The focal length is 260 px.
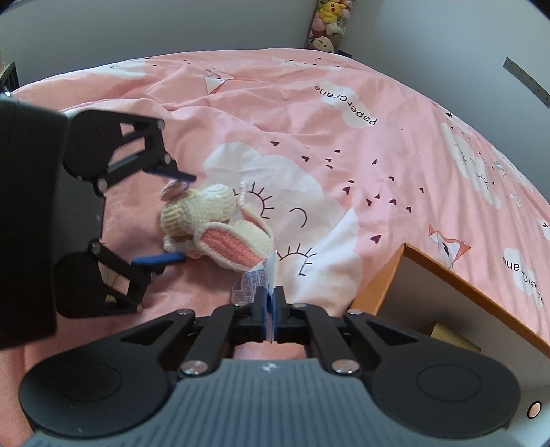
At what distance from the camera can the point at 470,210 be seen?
1.199 feet

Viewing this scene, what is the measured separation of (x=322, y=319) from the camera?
88 mm

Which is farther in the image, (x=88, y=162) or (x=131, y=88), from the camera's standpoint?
(x=131, y=88)

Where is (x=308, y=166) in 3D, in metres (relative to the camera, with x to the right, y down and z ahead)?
(0.047, -0.086, 0.330)

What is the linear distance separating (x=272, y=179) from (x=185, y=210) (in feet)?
0.393

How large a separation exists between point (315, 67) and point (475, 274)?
62.3cm

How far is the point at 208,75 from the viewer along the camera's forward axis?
44.8 centimetres

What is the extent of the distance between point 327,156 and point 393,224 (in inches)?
6.98

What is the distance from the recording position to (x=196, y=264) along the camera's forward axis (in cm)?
24.6

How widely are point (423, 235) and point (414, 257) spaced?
0.560 ft

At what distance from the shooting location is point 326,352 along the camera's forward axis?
64mm

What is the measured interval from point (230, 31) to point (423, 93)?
1372mm

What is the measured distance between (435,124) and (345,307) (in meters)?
0.513

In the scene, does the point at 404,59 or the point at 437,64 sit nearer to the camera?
the point at 437,64

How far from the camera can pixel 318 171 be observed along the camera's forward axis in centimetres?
33.1

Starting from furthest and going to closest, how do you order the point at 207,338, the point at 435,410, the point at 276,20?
the point at 276,20
the point at 207,338
the point at 435,410

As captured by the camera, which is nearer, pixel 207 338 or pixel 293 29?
pixel 207 338

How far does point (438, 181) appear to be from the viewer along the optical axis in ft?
1.276

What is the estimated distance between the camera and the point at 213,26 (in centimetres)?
110.6

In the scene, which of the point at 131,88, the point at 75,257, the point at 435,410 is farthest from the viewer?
the point at 131,88

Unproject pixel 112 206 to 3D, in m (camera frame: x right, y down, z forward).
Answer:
(-0.181, -0.029, 0.251)

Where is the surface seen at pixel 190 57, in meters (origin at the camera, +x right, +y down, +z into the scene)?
(-0.213, -0.452, 0.534)

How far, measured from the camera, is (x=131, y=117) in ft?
0.496
